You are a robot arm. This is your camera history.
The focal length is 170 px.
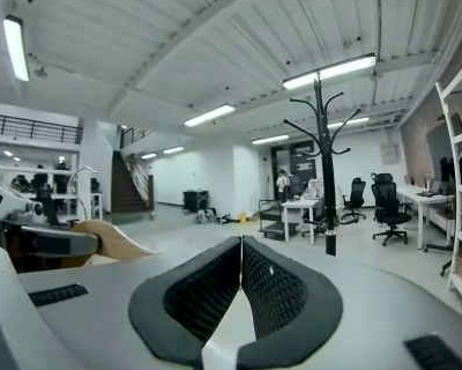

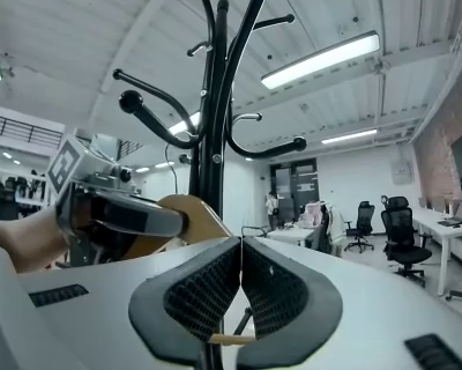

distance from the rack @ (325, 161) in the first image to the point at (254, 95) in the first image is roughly 2.87 meters
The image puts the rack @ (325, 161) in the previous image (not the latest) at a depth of 0.74 meters.
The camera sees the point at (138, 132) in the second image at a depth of 3.83 meters.
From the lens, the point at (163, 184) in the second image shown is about 5.66 meters away.
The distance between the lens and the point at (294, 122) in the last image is 3.45 meters.
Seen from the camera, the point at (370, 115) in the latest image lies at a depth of 2.91 meters.
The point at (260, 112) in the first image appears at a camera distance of 4.03 meters.
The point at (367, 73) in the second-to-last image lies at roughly 1.87 meters from the camera.
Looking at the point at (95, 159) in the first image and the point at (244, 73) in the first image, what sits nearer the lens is the point at (244, 73) in the first image.
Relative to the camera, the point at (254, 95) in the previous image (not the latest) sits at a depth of 3.09 meters.
